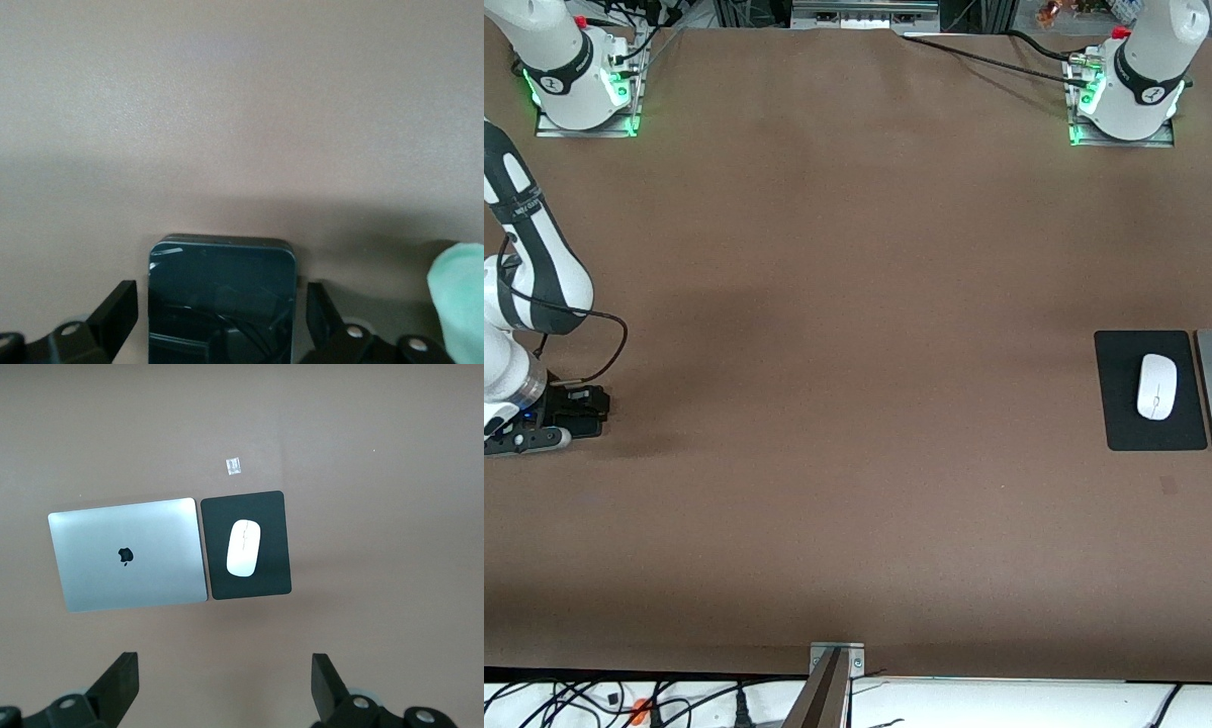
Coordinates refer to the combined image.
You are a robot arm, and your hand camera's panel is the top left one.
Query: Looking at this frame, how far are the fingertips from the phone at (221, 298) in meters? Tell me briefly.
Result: Distance is 0.026 metres.
